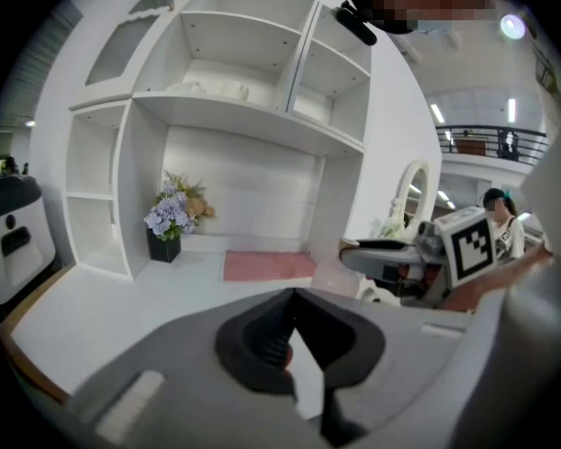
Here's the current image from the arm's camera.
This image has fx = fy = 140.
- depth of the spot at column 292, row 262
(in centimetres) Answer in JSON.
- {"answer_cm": 59}
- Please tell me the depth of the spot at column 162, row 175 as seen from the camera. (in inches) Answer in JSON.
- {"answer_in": 17}
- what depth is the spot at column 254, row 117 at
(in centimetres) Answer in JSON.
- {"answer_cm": 31}
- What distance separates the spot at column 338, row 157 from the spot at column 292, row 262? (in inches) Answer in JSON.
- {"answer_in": 19}
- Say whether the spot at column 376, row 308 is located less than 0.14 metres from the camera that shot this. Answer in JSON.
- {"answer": true}
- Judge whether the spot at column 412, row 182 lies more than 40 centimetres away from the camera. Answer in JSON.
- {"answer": true}
